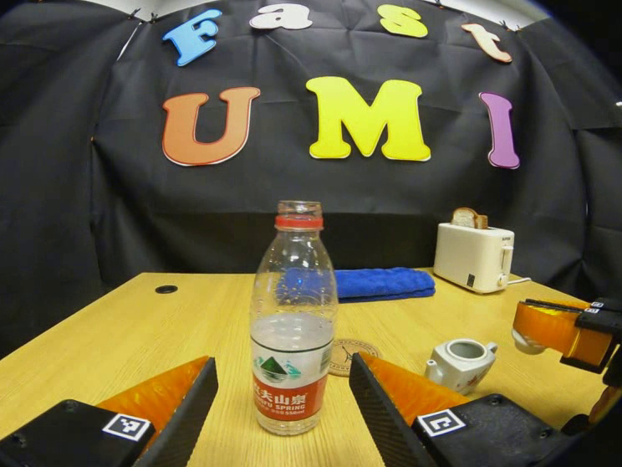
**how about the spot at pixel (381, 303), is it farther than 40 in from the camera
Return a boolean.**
false

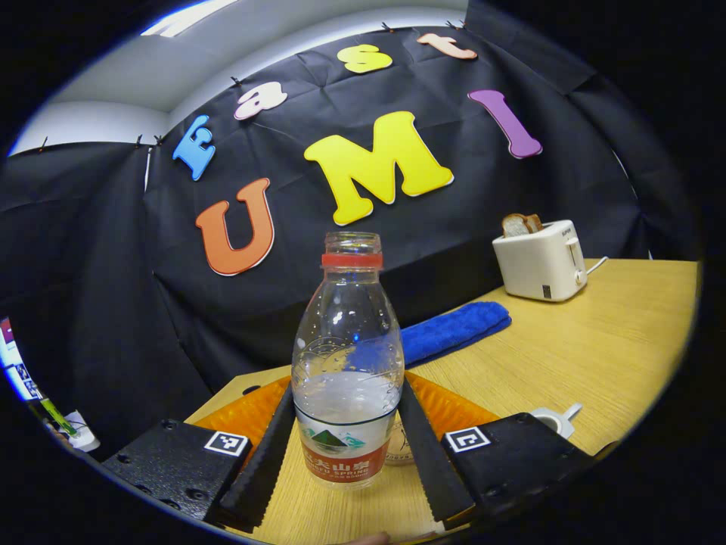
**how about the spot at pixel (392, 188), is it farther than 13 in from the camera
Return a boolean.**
true

